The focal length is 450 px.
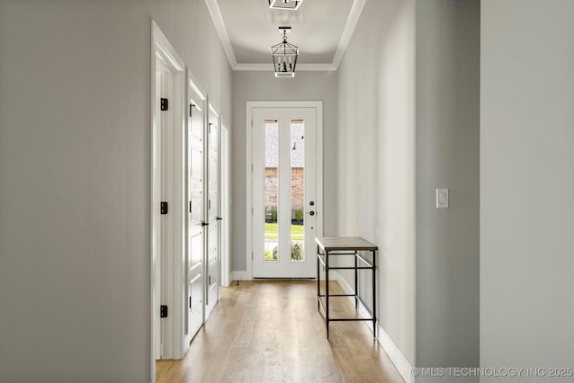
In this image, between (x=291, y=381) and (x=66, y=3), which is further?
(x=291, y=381)

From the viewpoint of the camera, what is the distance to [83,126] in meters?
1.59

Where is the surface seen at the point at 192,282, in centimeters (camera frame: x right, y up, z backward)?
(-75, -73, -357)

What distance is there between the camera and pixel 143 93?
227 centimetres

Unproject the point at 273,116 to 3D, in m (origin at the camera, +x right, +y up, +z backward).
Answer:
(-0.18, 1.03, -6.17)

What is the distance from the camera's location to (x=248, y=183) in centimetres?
615

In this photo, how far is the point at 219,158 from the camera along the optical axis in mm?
5164

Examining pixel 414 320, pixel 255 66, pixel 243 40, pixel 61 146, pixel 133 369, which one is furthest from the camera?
pixel 255 66

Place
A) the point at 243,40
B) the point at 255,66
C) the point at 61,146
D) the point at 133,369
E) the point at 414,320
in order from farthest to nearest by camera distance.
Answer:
1. the point at 255,66
2. the point at 243,40
3. the point at 414,320
4. the point at 133,369
5. the point at 61,146

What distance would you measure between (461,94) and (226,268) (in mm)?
3904

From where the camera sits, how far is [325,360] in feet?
10.1

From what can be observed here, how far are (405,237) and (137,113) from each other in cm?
174

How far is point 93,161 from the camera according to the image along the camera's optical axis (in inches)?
66.0

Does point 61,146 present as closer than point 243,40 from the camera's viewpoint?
Yes

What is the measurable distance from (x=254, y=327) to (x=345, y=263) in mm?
1915

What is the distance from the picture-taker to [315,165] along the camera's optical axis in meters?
6.17

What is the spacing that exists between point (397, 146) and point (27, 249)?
231 centimetres

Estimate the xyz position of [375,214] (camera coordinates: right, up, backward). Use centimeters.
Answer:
(73, -19, -369)

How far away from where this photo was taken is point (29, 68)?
1.28 metres

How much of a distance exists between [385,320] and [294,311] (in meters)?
1.30

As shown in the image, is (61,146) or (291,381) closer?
(61,146)

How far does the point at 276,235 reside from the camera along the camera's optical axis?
6.16 metres

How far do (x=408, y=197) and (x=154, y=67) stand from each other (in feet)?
5.42
